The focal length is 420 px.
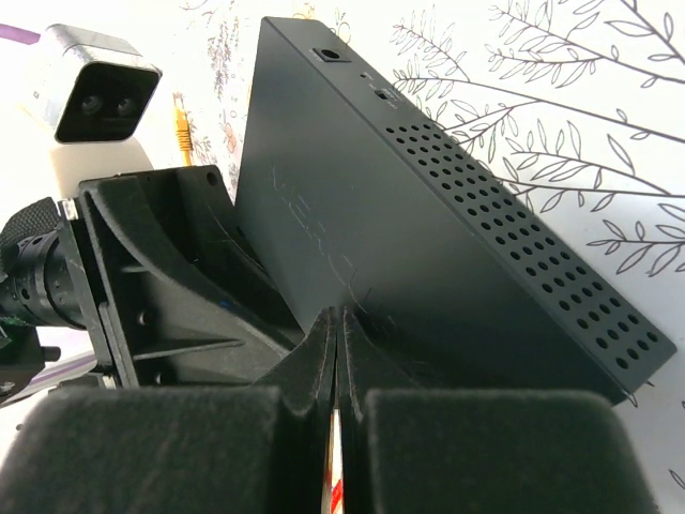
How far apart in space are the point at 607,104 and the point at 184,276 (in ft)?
0.492

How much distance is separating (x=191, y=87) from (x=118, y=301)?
0.612 ft

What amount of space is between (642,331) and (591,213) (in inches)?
1.14

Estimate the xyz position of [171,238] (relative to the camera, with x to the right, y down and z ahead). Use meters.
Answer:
(-0.078, -0.011, 0.191)

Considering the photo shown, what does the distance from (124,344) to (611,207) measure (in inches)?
7.07

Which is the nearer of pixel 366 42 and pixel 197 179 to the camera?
pixel 366 42

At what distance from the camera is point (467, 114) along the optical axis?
0.397ft

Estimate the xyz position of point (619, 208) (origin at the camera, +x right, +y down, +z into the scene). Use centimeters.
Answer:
(6.3, -1.2, 9.5)

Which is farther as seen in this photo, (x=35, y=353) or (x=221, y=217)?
(x=35, y=353)

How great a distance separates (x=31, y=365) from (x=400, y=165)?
0.263 metres

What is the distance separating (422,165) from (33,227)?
0.772 ft

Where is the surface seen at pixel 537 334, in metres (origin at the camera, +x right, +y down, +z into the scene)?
(0.043, 0.016, 0.093)

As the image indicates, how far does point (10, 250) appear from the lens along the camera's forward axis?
0.224 m

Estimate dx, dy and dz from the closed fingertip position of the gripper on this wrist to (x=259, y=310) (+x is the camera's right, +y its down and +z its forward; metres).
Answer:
(-0.037, 0.003, 0.043)

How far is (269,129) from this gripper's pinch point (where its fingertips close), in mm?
78

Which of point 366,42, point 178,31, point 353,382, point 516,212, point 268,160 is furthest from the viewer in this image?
point 178,31

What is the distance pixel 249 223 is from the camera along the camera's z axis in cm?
20.4

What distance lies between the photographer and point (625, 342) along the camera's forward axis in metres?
0.090

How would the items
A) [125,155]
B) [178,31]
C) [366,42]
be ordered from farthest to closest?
[178,31] > [125,155] > [366,42]

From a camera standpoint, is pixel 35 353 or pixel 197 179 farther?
pixel 35 353

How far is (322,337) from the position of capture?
112 mm

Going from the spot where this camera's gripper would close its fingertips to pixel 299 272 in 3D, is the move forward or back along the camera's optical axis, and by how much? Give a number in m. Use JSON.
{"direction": "forward", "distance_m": 0.025}

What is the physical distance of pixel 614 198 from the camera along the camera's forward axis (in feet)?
0.311

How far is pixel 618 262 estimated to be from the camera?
98 mm

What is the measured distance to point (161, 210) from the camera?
7.55 inches

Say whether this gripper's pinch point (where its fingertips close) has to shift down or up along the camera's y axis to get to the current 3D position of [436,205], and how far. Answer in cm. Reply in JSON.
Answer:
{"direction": "up", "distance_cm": 3.3}

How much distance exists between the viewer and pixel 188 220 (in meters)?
0.205
